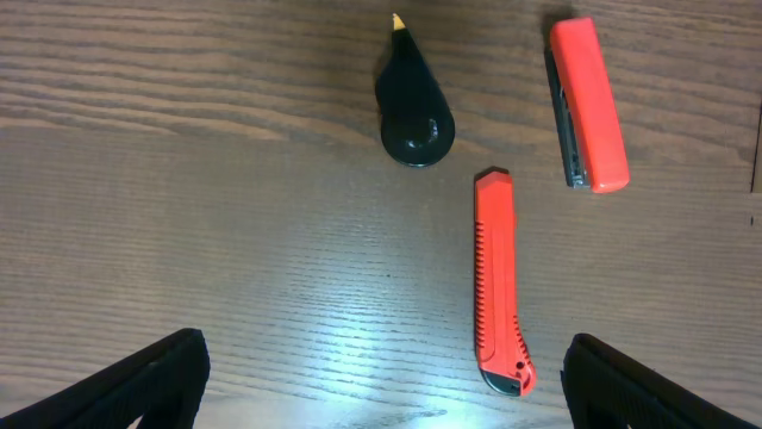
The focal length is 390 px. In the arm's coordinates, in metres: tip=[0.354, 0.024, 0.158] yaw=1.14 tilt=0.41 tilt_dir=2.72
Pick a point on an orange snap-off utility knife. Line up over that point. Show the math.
Orange snap-off utility knife: at (506, 365)
Where the gripper would land: (383, 252)
Error right in the picture ≈ 0.081 m
Error up in the picture ≈ -0.072 m
Picture right, in the arm's axes = (cos(yaw), sin(yaw)) = (cos(1.14), sin(1.14)) = (0.418, 0.909)
Picture up, in the arm's axes = (-sin(yaw), cos(yaw)) = (-0.909, 0.418)
Move = error right * picture right + error up * picture up = 0.081 * (0.418, 0.909) + (-0.072) * (-0.909, 0.418) = (0.099, 0.044) m
Target = tip + move = (0.354, 0.024) + (0.099, 0.044) = (0.453, 0.068) m
Length of the move = sqrt(0.099^2 + 0.044^2) = 0.108 m
Lined up to begin with (within 0.02 m)? 0.108 >= 0.02, so no
